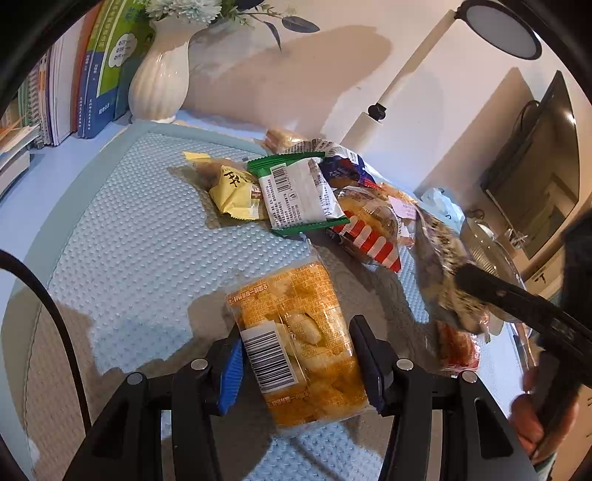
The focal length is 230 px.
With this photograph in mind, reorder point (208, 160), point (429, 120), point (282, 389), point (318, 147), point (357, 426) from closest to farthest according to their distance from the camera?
point (282, 389) < point (357, 426) < point (208, 160) < point (318, 147) < point (429, 120)

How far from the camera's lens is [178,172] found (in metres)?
0.189

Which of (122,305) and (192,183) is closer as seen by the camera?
(122,305)

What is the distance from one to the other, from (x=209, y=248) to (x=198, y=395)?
0.380 ft

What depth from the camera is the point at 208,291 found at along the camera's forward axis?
5.43 inches

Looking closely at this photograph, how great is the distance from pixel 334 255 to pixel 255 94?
0.347 meters

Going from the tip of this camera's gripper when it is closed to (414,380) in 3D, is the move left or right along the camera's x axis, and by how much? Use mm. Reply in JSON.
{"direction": "right", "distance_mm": 42}

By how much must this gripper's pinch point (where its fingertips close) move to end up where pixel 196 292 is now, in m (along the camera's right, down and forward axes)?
(-0.063, -0.016, 0.003)

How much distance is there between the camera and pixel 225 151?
0.804 feet

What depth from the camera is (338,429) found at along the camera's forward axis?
4.52 inches

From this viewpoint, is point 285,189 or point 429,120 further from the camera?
point 429,120

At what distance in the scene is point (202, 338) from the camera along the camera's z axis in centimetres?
11.9

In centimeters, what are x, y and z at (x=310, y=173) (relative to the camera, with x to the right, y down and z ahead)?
(1.1, -7.3, 17.9)

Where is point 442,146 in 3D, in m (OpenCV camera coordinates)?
(0.370, -0.294, 0.438)

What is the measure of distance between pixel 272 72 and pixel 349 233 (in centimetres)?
34.5

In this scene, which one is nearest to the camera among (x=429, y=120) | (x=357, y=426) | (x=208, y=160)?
(x=357, y=426)

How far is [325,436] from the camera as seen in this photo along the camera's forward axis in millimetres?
109

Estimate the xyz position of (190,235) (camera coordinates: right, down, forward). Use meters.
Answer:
(-0.080, -0.020, 0.156)

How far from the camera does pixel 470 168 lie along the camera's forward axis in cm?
48.5

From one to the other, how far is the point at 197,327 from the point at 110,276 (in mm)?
67

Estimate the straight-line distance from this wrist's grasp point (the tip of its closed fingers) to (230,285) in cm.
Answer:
5.1

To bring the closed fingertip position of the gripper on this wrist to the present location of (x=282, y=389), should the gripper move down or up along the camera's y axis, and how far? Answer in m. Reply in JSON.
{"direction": "down", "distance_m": 0.022}

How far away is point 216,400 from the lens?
63mm

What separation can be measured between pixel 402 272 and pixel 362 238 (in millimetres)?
100

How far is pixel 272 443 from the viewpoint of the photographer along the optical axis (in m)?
0.096

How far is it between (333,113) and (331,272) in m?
0.359

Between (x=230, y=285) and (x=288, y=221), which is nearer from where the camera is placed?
(x=230, y=285)
